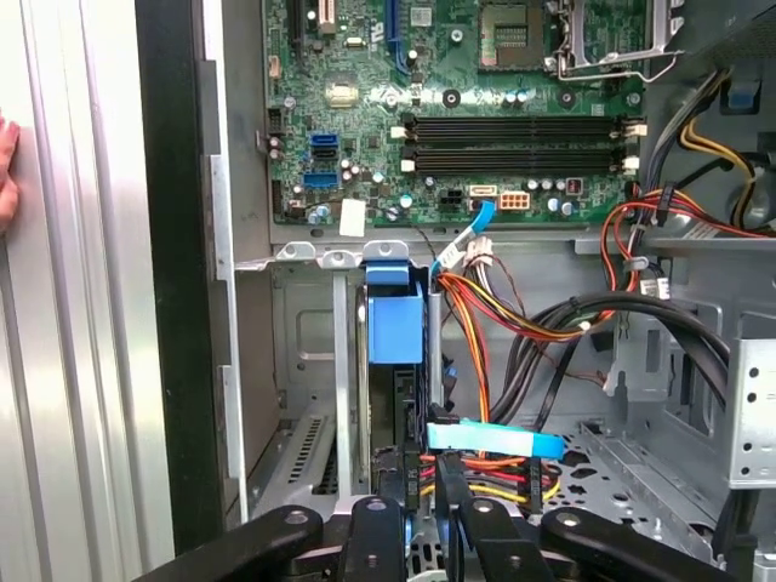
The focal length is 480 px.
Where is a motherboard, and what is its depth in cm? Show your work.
Pixel: (421, 109)
Edge pixels: (268, 112), (640, 112)
Span in the image = 640 - 268 = 372 px
Real span ≈ 25.0 cm
Depth = focal length × real span / span in the image = 480 × 25.0 / 372 = 32.3 cm
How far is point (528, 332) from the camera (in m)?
0.285
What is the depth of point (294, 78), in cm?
32.0
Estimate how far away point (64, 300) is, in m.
0.354
